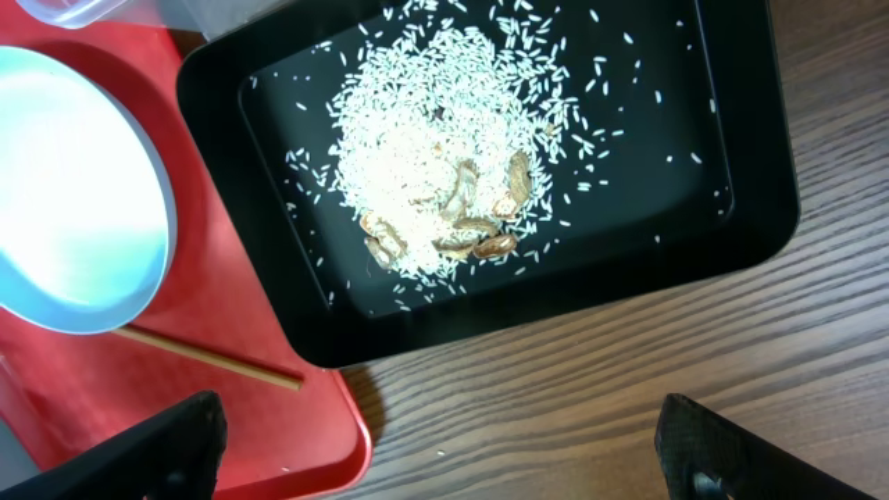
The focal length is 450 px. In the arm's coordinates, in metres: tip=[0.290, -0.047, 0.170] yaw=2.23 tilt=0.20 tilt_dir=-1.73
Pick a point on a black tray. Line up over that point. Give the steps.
Black tray: pixel (686, 221)
Where the gripper would land: (482, 225)
Error right in the image ≈ 0.111 m
Error up in the image ≈ 0.006 m
Image right, in the arm's axes = (cos(yaw), sin(yaw)) = (cos(2.23), sin(2.23)) = (-0.612, 0.790)
Image up, in the arm's axes = (-sin(yaw), cos(yaw)) = (-0.790, -0.612)
Move = error right · image right + error up · image up = 0.111 · (-0.612, 0.790) + 0.006 · (-0.790, -0.612) = (-0.073, 0.084) m
Goal = tip + move = (0.290, -0.047) + (-0.073, 0.084) = (0.217, 0.037) m
Distance to move = √((-0.073)² + 0.084²) = 0.111 m
Lined up to begin with (within 0.02 m)? 0.111 ≥ 0.02, so no
